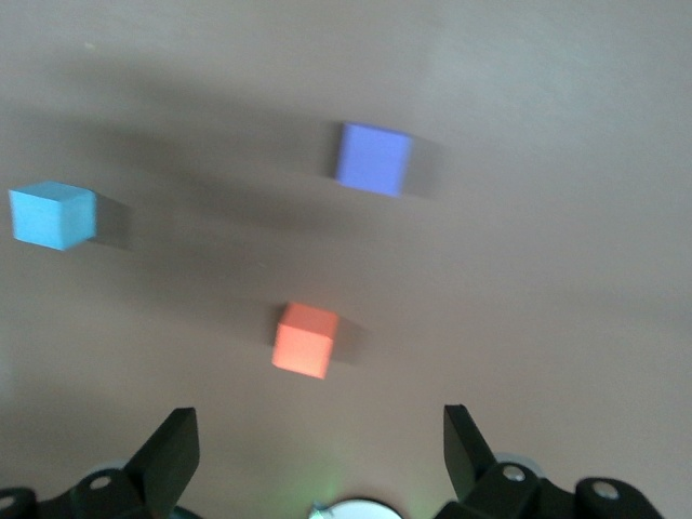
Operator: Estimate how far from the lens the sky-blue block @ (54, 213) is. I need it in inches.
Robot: Around 18.9 inches.
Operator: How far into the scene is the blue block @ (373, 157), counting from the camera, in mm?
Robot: It's 409 millimetres away.
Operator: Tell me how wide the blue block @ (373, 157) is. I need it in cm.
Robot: My estimate is 6.4 centimetres.
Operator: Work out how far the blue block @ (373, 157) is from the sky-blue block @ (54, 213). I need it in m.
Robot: About 0.375 metres, straight-line.
